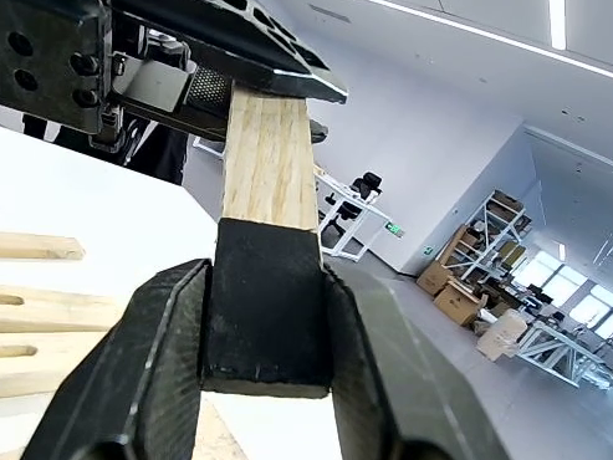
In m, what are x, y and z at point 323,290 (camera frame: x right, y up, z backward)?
(0.004, -0.015, -0.093)

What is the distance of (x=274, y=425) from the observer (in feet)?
1.031

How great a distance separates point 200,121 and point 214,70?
0.030 metres

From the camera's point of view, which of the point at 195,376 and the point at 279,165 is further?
the point at 279,165

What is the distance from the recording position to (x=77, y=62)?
10.9cm

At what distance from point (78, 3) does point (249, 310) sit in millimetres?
95

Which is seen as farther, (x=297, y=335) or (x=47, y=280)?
(x=47, y=280)

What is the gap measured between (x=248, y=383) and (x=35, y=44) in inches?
4.34

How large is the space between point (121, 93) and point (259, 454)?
264mm

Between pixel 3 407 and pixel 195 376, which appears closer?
pixel 195 376

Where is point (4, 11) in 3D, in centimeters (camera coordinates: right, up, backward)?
(-8.2, 5.9, -9.7)

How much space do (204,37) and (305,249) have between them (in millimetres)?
78

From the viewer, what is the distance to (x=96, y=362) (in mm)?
57

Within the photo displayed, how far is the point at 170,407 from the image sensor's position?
0.200 ft

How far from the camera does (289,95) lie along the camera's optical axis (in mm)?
139

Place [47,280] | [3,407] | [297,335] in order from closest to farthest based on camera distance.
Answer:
[297,335] → [3,407] → [47,280]

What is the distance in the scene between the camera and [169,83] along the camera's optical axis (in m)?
0.155

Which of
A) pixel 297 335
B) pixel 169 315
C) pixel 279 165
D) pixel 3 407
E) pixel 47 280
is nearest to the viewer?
pixel 169 315

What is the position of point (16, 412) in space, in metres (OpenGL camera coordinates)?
(-0.165, -0.104, -0.196)

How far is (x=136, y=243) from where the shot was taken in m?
0.444

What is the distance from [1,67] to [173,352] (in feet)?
0.352

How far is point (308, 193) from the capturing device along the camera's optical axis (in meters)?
0.117

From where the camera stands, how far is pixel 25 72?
0.365 ft
